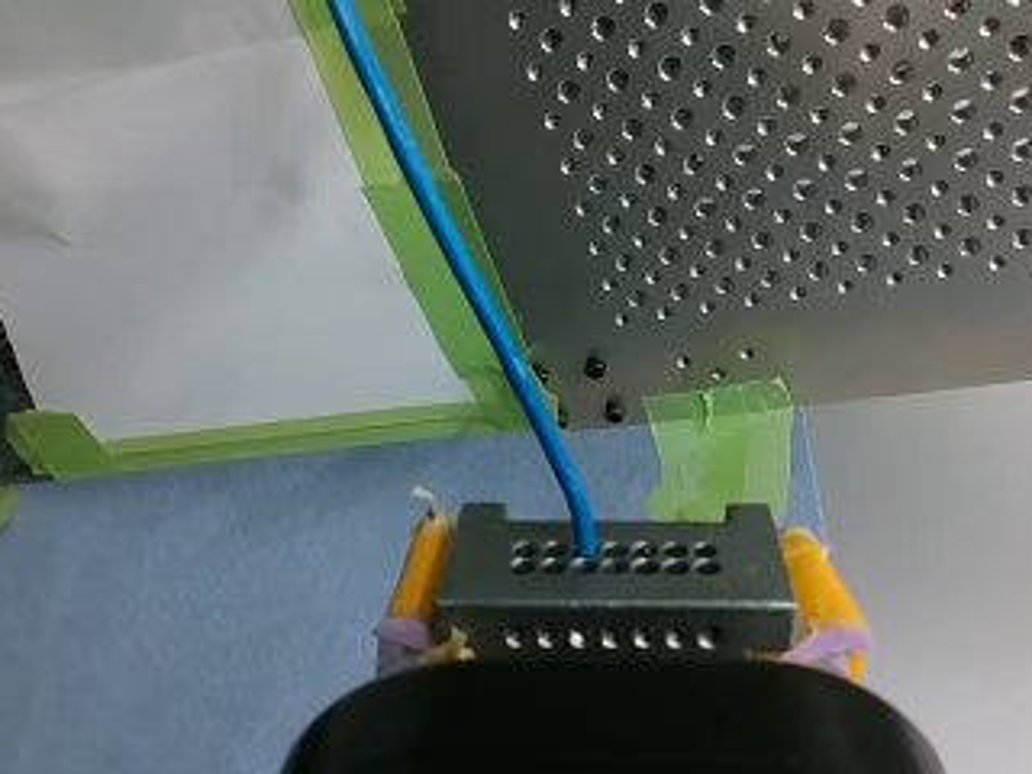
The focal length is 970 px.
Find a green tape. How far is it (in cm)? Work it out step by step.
Position in the image: (727, 427)
Endpoints: (659, 451), (788, 451)
Apparent span = 788 - 659 = 129 px
Actual span ≈ 6.8 cm
Depth = focal length · actual span / apparent span = 970 · 6.8 / 129 = 51.1 cm
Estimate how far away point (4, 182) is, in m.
0.468
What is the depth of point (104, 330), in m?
0.517
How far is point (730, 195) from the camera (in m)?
0.394
